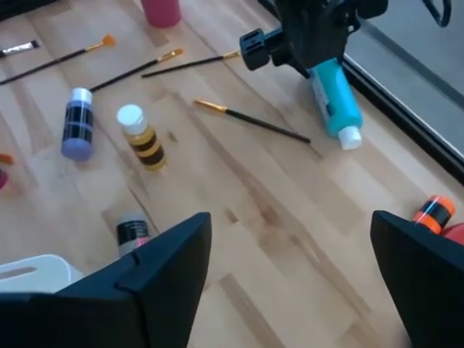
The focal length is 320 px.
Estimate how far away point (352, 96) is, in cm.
44.5
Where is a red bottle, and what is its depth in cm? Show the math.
Position in the image: (163, 16)
Edges: (145, 14), (180, 14)
Apparent span = 180 - 145 = 35 px
Real span ~ 5.7 cm
Depth = focal length * real span / apparent span = 320 * 5.7 / 35 = 52.1 cm
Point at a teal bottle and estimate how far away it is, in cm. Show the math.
Position in the image: (334, 96)
Edges: (320, 111), (354, 100)
Apparent span = sqrt((354 - 320)**2 + (111 - 100)**2) = 36 px
Real span ~ 4.9 cm
Depth = focal length * real span / apparent span = 320 * 4.9 / 36 = 43.6 cm
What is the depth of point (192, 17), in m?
0.555
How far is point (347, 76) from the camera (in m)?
0.500
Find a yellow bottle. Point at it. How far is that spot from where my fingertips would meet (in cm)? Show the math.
Where the fingertips would meet: at (300, 227), depth ~ 10.9 cm
Yellow bottle: at (139, 132), depth ~ 34.8 cm
Ahead = object depth - fingertip depth = 34.8 - 10.9 = 23.9 cm
Right of the fingertips ~ -15.3 cm
Down from the fingertips ~ -6.3 cm
Distance = sqrt(ahead**2 + right**2 + down**2) = sqrt(23.9**2 + (-15.3)**2 + (-6.3)**2) = 29.1 cm
